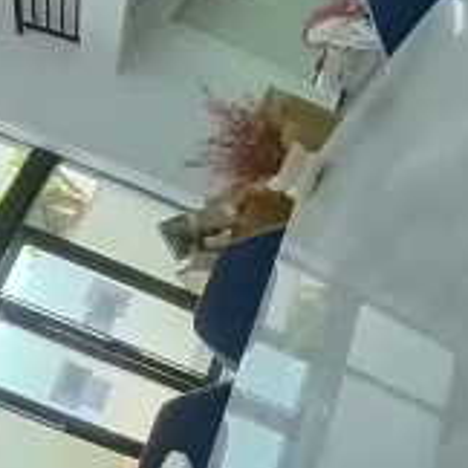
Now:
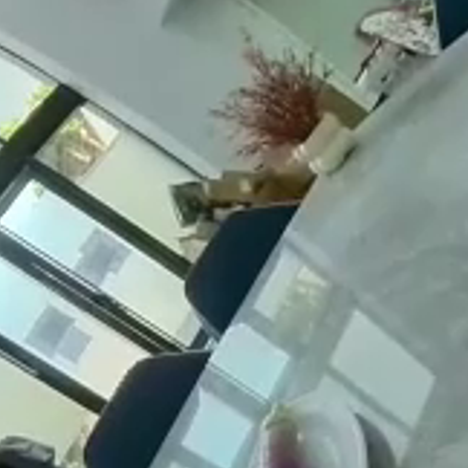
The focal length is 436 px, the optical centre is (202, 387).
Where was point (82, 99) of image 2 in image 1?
[57, 158]
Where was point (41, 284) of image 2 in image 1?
[54, 342]
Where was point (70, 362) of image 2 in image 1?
[96, 411]
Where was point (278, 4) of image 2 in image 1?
[225, 27]
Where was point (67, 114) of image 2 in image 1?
[46, 174]
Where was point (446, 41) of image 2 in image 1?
[386, 48]
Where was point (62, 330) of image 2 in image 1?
[82, 382]
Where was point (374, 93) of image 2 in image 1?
[333, 92]
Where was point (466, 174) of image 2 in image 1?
[427, 185]
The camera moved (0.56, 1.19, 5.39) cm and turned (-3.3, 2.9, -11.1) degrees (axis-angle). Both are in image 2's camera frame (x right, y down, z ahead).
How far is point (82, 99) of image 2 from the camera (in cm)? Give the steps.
Match in image 1: (57, 158)
Lens distortion: too large to triangulate
Depth ≈ 389.9 cm
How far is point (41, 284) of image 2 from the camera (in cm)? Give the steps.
Match in image 1: (54, 342)
Lens distortion: too large to triangulate
Depth ≈ 380.1 cm
